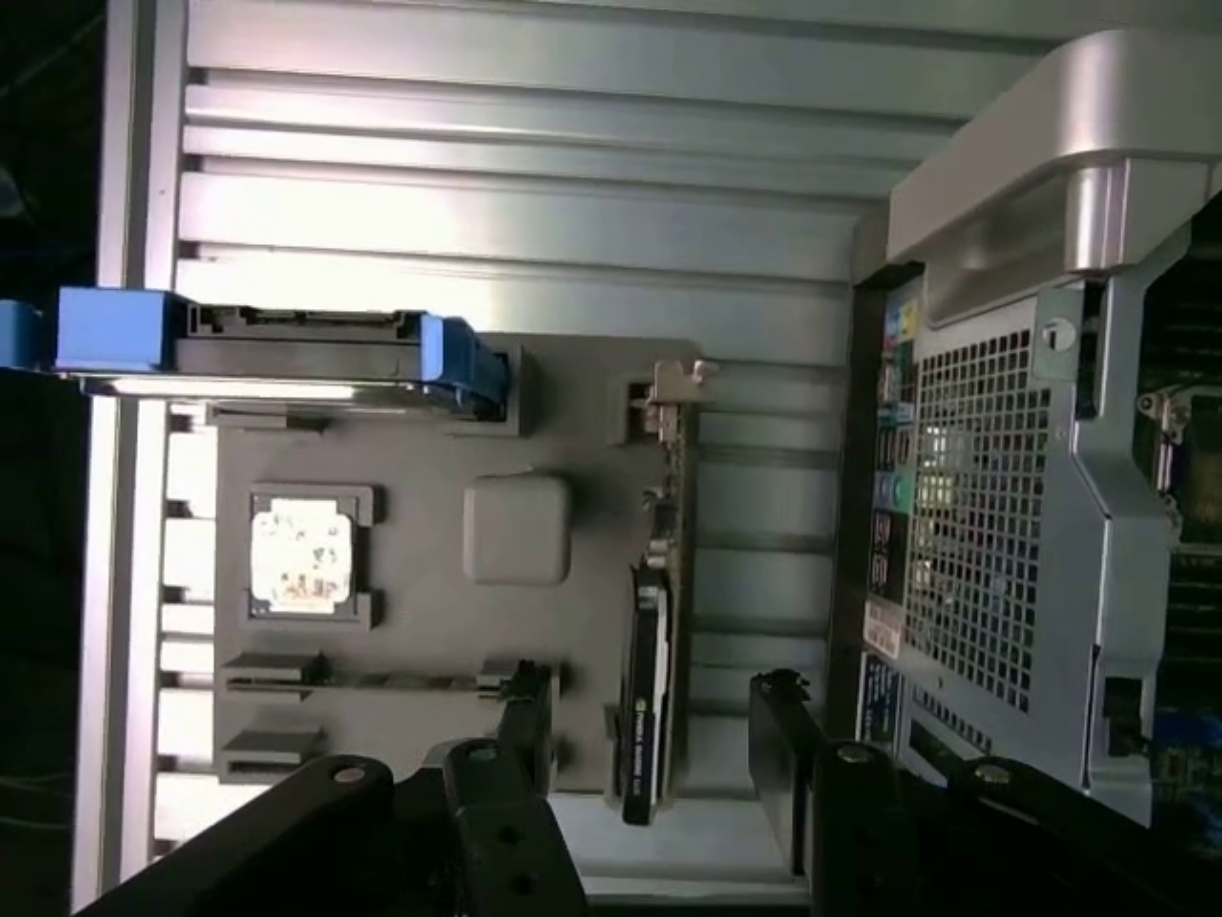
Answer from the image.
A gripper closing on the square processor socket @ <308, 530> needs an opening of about 1.9 in.
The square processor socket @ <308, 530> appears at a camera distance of 12.8 in.
